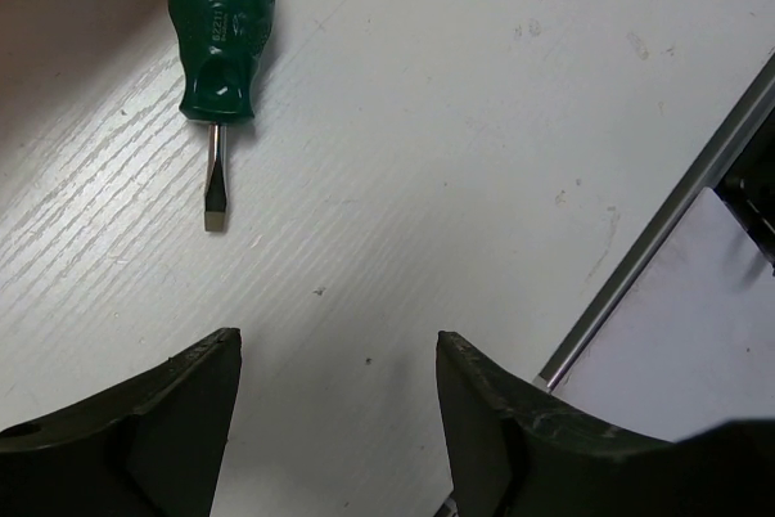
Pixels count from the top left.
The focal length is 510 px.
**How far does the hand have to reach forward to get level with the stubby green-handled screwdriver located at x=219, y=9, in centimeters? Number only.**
8

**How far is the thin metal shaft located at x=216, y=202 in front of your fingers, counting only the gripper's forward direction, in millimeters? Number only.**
54

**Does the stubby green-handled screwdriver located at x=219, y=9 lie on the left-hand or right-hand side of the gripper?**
left

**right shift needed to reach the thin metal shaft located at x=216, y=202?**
Nope.

